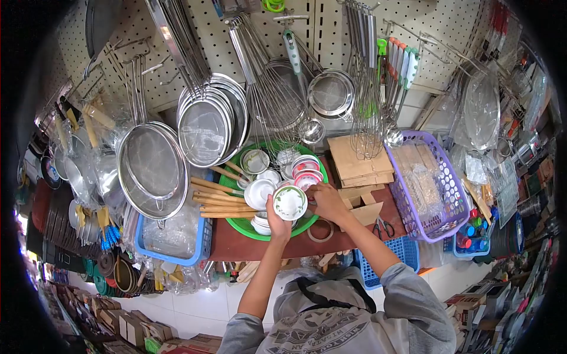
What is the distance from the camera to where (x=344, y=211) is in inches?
17.75

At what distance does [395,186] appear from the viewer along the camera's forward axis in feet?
2.009

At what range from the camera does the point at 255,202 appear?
0.498 metres

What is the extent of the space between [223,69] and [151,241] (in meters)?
0.641

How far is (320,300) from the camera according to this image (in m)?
0.371

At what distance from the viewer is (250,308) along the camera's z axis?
1.149 ft

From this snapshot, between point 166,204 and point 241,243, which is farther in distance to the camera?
point 241,243

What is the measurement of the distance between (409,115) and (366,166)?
35.9 cm

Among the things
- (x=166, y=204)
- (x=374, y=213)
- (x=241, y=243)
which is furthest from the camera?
(x=241, y=243)

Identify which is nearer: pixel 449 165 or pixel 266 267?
pixel 266 267

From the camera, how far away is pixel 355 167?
563 mm

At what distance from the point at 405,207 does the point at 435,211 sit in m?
0.142

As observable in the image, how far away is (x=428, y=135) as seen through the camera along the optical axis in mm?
642

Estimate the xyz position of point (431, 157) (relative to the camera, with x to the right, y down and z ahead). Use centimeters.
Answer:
(62.5, -9.2, 62.8)

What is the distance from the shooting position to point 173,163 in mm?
332

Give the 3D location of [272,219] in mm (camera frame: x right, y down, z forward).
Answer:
(-43, 98, 425)

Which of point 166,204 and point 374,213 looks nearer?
point 166,204

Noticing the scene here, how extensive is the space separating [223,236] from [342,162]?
0.499 meters

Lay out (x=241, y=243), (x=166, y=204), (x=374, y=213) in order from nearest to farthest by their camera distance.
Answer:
1. (x=166, y=204)
2. (x=374, y=213)
3. (x=241, y=243)

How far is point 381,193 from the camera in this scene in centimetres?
67.8

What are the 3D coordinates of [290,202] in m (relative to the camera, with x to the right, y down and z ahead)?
(-0.002, 0.063, 0.474)

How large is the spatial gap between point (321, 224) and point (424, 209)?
0.388m

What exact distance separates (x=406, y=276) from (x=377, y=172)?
35.7 centimetres
